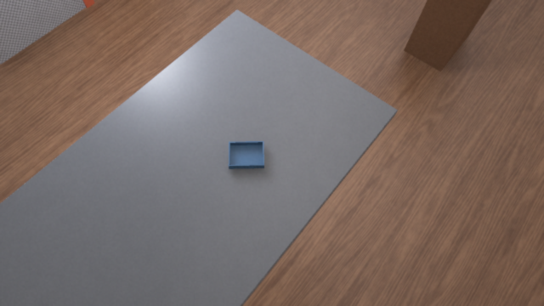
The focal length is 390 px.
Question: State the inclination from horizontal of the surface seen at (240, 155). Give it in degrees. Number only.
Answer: 0

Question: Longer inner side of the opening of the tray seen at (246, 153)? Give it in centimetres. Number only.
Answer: 8.3

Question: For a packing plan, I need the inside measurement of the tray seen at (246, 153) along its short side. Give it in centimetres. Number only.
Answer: 6.3

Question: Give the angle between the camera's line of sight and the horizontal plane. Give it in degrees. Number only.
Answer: 63

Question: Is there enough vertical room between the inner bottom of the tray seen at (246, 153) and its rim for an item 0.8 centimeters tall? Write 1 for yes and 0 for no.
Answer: 1

